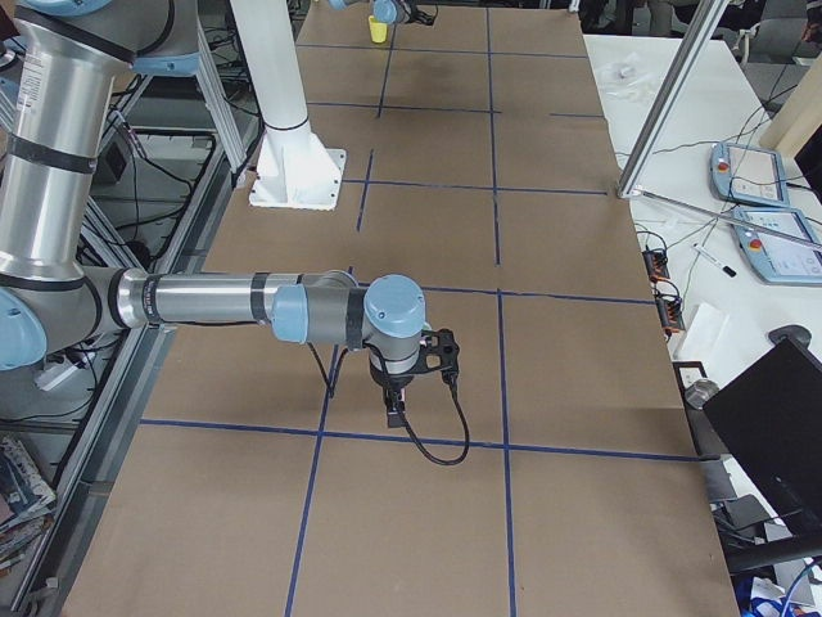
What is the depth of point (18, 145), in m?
0.54
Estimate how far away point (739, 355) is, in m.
1.25
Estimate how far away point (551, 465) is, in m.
0.98
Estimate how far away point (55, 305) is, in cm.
59.6
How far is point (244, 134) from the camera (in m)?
1.38
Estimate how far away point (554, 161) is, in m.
1.55
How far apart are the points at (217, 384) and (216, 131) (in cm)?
71.2
